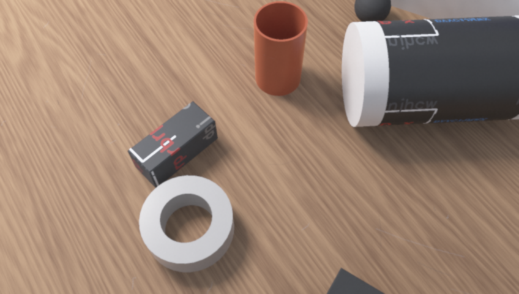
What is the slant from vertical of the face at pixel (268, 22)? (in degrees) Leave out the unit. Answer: 0
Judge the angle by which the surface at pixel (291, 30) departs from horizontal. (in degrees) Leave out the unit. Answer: 90
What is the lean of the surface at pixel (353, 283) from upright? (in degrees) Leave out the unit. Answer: 90
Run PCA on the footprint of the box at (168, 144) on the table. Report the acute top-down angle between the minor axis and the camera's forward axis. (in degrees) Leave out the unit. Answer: 44
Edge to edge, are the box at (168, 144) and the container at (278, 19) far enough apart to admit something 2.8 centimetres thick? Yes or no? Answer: yes
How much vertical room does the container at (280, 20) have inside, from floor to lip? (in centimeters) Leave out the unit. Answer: 5.8
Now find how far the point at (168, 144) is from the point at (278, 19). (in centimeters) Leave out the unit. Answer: 11.7
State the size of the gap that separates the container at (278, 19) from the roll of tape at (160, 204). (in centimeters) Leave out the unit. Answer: 8.8
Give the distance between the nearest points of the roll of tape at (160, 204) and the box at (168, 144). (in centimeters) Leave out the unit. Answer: 0.8
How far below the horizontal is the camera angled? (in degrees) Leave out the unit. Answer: 61
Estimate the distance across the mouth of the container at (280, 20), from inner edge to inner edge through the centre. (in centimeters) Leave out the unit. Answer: 3.3
